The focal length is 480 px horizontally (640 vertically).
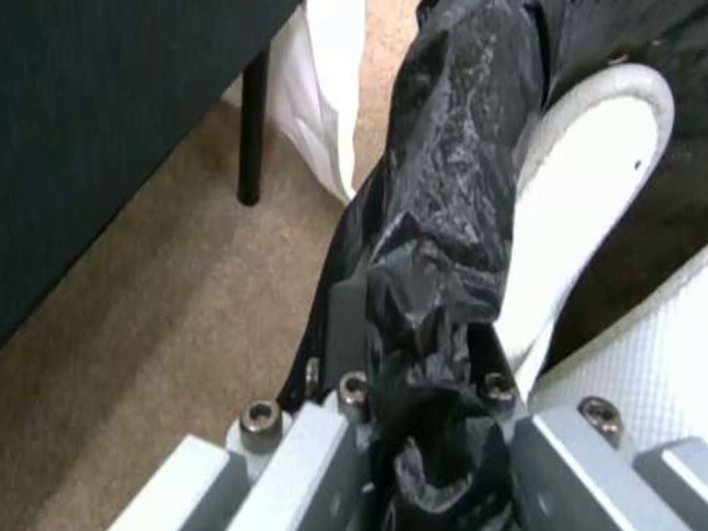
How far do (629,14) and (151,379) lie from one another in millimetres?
417

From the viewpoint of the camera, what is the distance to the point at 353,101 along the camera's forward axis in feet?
1.625

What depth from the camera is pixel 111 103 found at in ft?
0.800

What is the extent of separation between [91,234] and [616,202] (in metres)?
0.264

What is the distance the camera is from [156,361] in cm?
44.5

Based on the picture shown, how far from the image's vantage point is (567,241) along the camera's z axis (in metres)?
0.182

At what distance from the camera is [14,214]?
213mm

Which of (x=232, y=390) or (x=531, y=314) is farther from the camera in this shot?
(x=232, y=390)

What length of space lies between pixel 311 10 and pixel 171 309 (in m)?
0.251

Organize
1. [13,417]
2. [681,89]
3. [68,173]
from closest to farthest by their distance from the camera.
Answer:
1. [681,89]
2. [68,173]
3. [13,417]

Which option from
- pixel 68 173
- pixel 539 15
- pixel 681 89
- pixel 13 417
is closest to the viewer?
pixel 539 15

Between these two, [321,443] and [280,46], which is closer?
[321,443]

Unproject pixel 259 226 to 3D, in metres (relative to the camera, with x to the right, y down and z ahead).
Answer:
(-0.105, -0.033, 0.537)

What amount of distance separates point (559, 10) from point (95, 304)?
1.456ft

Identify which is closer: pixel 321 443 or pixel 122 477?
pixel 321 443

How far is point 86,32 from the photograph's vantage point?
21.1 centimetres

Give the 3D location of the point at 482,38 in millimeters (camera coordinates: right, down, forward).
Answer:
(33, -44, 124)

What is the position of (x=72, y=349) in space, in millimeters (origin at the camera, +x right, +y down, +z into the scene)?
(-254, 57, 429)

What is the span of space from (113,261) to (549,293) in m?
0.429

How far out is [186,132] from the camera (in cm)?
32.5

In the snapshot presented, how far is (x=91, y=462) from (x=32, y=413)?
6.0 centimetres

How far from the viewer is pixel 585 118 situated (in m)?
0.171

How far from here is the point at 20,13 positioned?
0.585 ft
